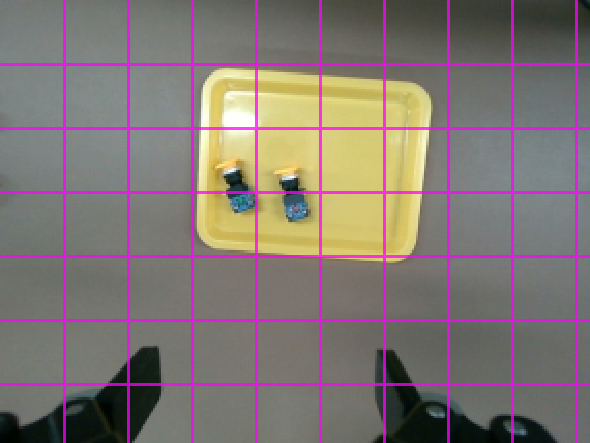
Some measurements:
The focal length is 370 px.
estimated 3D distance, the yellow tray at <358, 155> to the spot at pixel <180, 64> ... 30.6 centimetres
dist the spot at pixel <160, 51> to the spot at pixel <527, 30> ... 55.1 centimetres
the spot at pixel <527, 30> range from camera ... 54.1 centimetres
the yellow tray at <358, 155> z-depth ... 56.6 centimetres
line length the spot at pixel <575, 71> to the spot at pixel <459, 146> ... 20.0 centimetres
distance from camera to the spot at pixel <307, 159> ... 56.9 centimetres
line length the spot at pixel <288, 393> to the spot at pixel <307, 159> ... 38.7 centimetres
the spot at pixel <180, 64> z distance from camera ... 55.6 centimetres
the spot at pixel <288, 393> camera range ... 61.0 centimetres
